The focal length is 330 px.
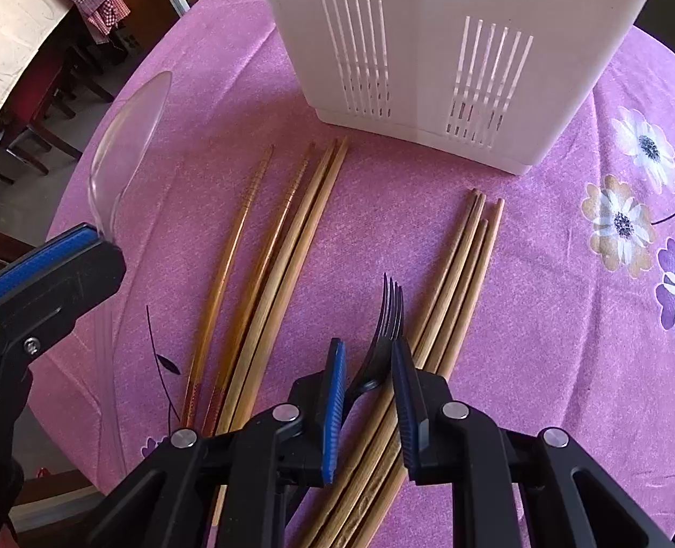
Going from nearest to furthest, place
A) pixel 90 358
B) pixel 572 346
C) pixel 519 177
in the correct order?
pixel 572 346 < pixel 519 177 < pixel 90 358

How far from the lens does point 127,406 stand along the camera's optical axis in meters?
0.173

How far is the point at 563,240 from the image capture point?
0.149 metres

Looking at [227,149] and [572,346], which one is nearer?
[572,346]

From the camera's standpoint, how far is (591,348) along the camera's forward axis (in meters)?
0.134

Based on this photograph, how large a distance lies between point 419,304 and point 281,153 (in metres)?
0.120

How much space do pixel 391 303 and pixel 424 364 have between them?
3.4 cm

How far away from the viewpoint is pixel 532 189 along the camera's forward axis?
15.8 cm

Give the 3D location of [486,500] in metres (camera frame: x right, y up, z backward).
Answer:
(0.028, -0.045, -0.049)

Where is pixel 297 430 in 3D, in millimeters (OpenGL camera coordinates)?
(-11, -40, -77)

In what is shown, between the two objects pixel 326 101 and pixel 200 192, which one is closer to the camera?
pixel 326 101

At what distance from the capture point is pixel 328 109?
6.68 inches

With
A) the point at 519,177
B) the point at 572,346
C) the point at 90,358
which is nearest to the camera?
the point at 572,346

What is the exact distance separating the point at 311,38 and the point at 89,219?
0.737 ft

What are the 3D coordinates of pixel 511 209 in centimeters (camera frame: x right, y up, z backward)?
(9.3, 3.5, -15.8)

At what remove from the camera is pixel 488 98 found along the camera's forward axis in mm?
113

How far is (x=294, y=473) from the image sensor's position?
0.067m

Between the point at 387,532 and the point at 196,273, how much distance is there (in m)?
0.180

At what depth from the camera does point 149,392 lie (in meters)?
0.173

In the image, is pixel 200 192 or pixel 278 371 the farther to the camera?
pixel 200 192

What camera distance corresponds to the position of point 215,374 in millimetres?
168

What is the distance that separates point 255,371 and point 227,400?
0.024 metres

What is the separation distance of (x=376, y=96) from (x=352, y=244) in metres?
0.076
